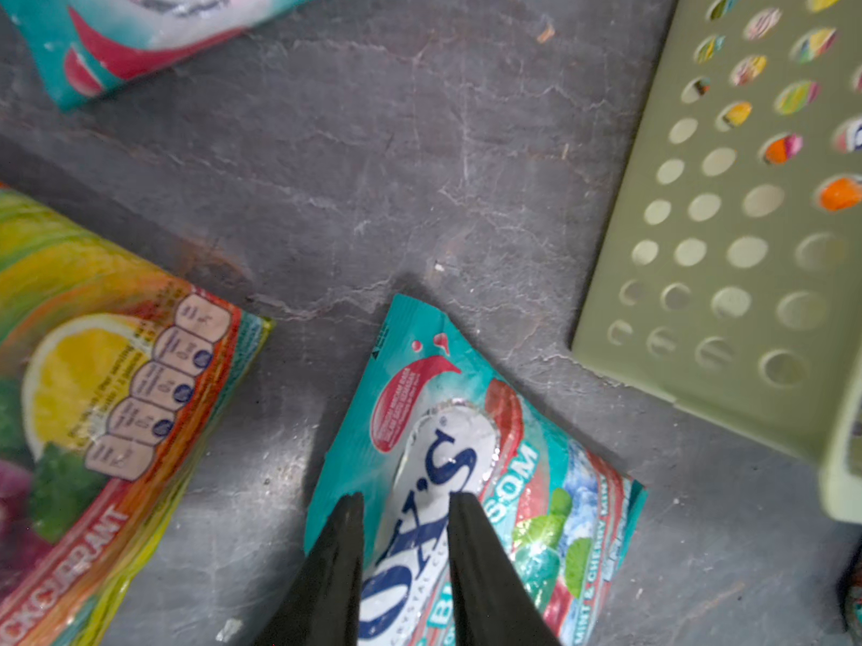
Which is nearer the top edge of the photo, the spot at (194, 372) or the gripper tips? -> The spot at (194, 372) is closer to the top edge than the gripper tips.
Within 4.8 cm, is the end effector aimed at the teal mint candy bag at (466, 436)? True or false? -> true
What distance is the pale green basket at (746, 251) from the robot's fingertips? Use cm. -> I estimate 12.1 cm.
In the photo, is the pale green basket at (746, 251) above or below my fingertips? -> In the photo, the pale green basket at (746, 251) is above the fingertips.
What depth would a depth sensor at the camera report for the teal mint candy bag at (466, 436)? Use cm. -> 11.3 cm.
